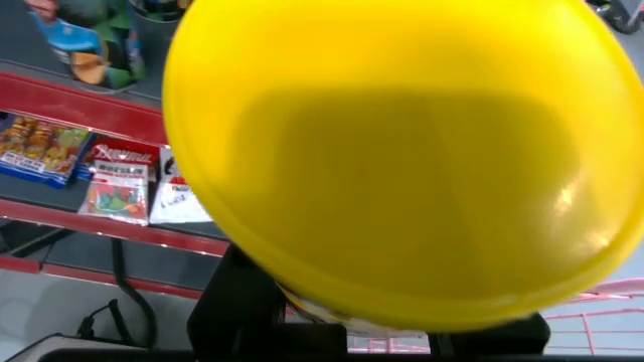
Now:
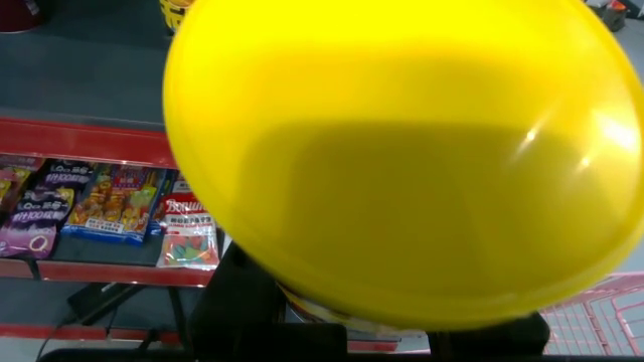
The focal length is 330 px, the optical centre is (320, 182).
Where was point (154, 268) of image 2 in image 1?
[76, 214]
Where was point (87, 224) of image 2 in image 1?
[3, 158]
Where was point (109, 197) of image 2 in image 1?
[33, 132]
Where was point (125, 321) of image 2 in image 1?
[61, 258]
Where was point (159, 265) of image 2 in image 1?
[82, 212]
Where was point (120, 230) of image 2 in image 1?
[41, 170]
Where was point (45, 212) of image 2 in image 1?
out of view
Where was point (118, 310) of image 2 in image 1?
[55, 246]
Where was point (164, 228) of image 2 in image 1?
[92, 174]
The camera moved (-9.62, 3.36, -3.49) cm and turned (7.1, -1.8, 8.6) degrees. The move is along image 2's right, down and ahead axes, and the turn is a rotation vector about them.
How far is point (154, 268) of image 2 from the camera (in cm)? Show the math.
Match in image 1: (76, 214)
Lens distortion: small
Corrected for the turn = (76, 214) rotated by (-7.1, 1.8, -8.6) degrees = (96, 291)
Disparity in x = 96 − 154 = -58 px
Pixels from centre = 96 − 320 = -224 px
Depth = (focal length × move right − pixels from centre × move ahead) ÷ disparity = (330 × (-9.62) − (-224) × (-3.49)) ÷ (-58) = (-3174.6 − 781.76) ÷ (-58) = -3956.36 ÷ (-58) = 68.2 cm
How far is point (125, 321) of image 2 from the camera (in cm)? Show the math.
Match in image 1: (61, 258)
Lens distortion: small
Corrected for the turn = (61, 258) rotated by (-7.1, 1.8, -8.6) degrees = (84, 339)
Disparity in x = 84 − 125 = -41 px
Pixels from centre = 84 − 320 = -236 px
Depth = (focal length × move right − pixels from centre × move ahead) ÷ disparity = (330 × (-9.62) − (-236) × (-3.49)) ÷ (-41) = (-3174.6 − 823.64) ÷ (-41) = -3998.24 ÷ (-41) = 97.5 cm
